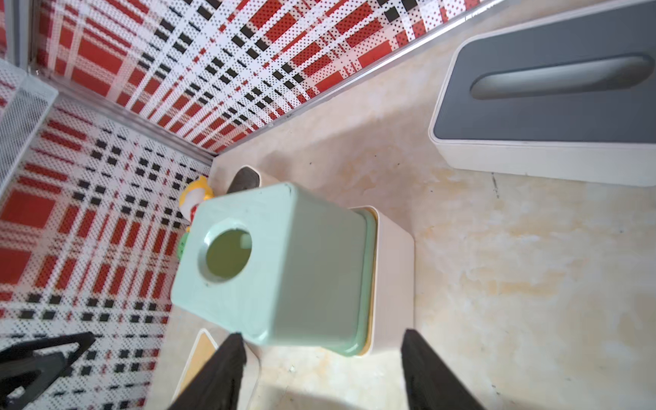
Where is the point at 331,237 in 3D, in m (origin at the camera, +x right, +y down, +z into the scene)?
(0.003, 0.025, 0.211)

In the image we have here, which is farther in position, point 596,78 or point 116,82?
point 116,82

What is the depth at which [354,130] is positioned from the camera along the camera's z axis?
1.482ft

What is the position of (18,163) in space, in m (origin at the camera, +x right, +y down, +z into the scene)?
(-0.645, -0.080, 0.504)

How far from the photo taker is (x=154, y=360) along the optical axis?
687 mm

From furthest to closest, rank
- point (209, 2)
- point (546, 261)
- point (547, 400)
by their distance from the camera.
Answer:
point (209, 2), point (546, 261), point (547, 400)

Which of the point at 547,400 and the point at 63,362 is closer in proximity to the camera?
the point at 547,400

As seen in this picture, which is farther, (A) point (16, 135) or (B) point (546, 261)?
(A) point (16, 135)

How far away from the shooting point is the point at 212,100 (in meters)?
0.642

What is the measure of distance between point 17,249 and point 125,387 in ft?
1.294

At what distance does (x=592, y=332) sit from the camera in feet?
0.684

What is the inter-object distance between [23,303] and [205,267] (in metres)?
0.615

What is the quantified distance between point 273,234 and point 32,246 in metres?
0.712

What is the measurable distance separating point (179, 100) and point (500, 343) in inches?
30.20

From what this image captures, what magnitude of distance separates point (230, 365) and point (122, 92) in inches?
31.20

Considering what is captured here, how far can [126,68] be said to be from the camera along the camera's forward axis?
553mm

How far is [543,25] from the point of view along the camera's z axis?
24.9cm

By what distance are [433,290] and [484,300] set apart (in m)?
0.049

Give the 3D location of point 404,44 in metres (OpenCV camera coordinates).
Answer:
(0.140, -0.274, 0.476)

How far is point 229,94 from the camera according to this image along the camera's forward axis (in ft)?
2.043

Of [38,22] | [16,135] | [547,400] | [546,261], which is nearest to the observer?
[547,400]

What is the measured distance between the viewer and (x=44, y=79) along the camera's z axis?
1.835 ft

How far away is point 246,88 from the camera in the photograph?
60.1 centimetres
